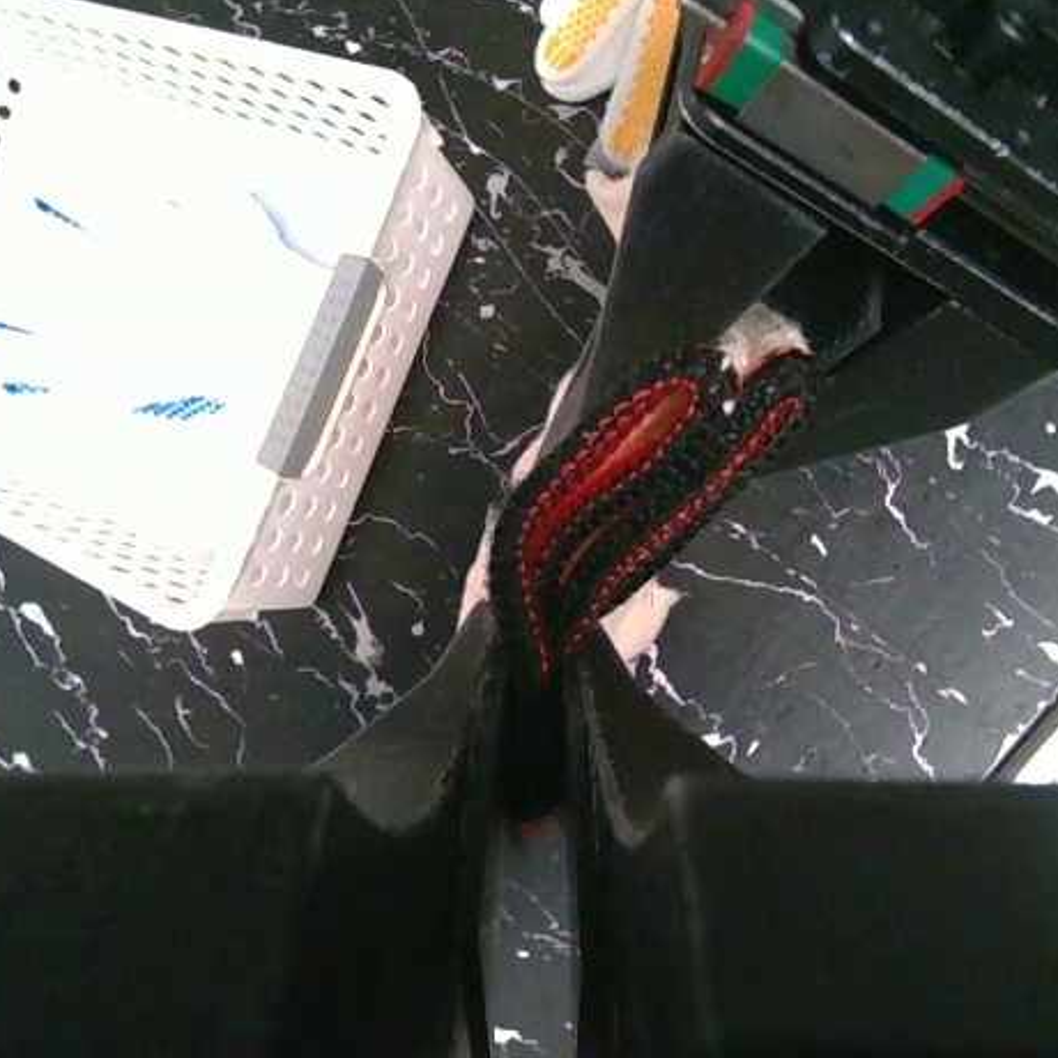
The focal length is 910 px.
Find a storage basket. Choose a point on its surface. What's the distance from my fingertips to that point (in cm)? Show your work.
Where the fingertips would meet: pixel (536, 627), depth ≈ 14.9 cm
Storage basket: pixel (327, 364), depth ≈ 30.8 cm
Ahead = object depth − fingertip depth = 30.8 − 14.9 = 15.9 cm
Right of the fingertips ≈ -7.2 cm
Down from the fingertips ≈ -7.0 cm
Straight-line distance = √(ahead² + right² + down²) = √(15.9² + (-7.2)² + (-7.0)²) = 18.8 cm
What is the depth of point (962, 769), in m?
0.30
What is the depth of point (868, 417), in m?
0.13
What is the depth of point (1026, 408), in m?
0.31
